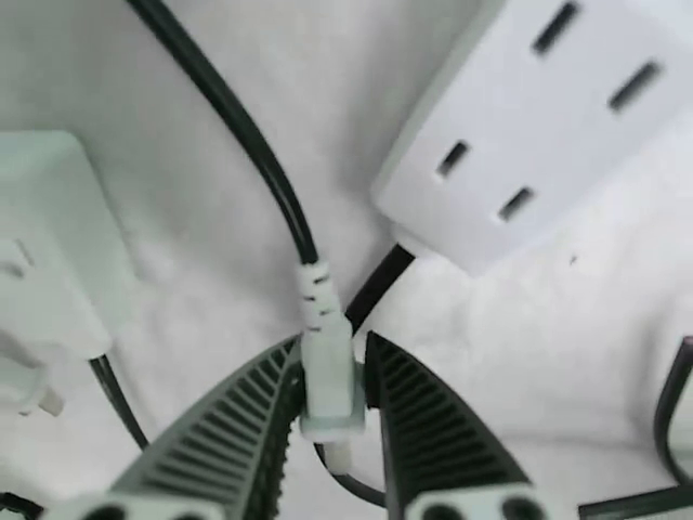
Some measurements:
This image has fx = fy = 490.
[INFO] range to the small white two-prong plug @ [327, 381]: 11.2 cm.
[INFO] the white outlet block @ [541, 120] camera depth: 7.6 cm.
[INFO] nearer item, the spot at pixel [207, 167] vs the spot at pixel [363, 42]: The spot at pixel [363, 42].
[INFO] the spot at pixel [548, 217] depth: 8.7 cm.
[INFO] depth reading for the spot at pixel [287, 312]: 14.6 cm.
[INFO] the spot at pixel [369, 290] camera range: 12.3 cm.
[INFO] sensor-to-spot at pixel [112, 278] distance: 13.4 cm.
